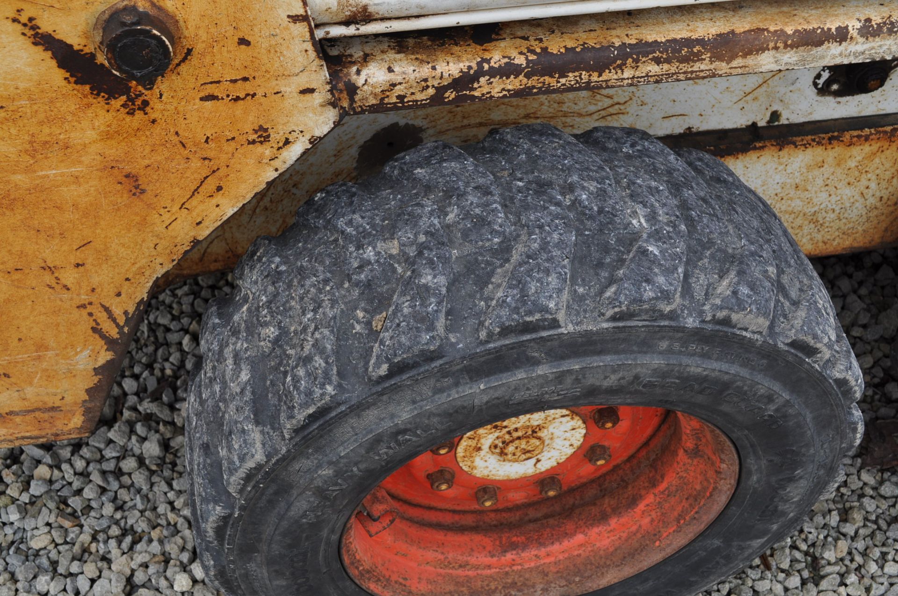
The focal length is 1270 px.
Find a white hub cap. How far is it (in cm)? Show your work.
Pixel: (521, 445)
Endpoints: (458, 461), (585, 428)
Span in pixels = sqrt((585 - 458)^2 + (461 - 428)^2) = 131 px
Real span ≈ 14.3 cm
Distance = focal length * real span / span in pixels = 1270 * 14.3 / 131 = 138.6 cm
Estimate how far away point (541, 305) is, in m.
1.126
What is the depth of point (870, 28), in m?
1.200
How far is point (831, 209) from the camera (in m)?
1.506
